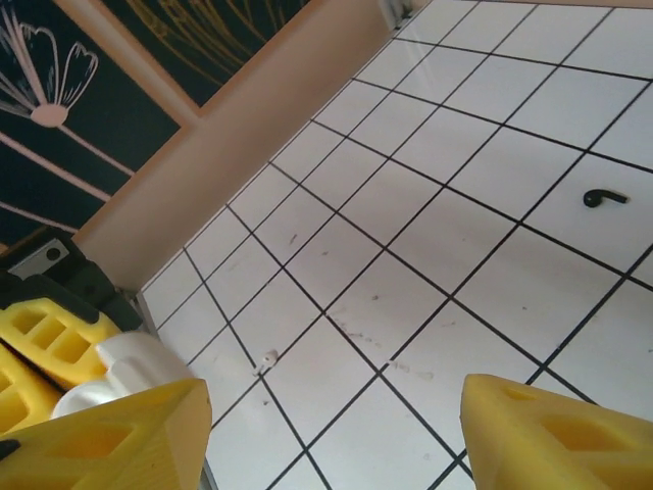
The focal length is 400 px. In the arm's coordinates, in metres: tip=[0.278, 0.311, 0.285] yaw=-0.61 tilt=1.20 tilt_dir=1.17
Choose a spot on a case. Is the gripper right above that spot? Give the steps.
Case: pixel (129, 359)
Going straight down, the gripper lands: below the picture
Offset right in the picture ≈ -0.076 m
Offset up in the picture ≈ 0.025 m
Picture right, in the arm's axes = (cos(yaw), sin(yaw)) = (cos(-0.61), sin(-0.61)) = (0.820, -0.573)
Picture up, in the arm's axes = (-sin(yaw), cos(yaw)) = (0.573, 0.820)
Move = offset right * picture right + offset up * picture up = -0.076 * (0.820, -0.573) + 0.025 * (0.573, 0.820) = (-0.048, 0.064) m
New position = tip + move = (0.278, 0.311) + (-0.048, 0.064) = (0.230, 0.375) m
Distance to move = sqrt((-0.048)^2 + 0.064^2) = 0.080 m
Lined up (within 0.02 m)? 0.080 >= 0.02, so no
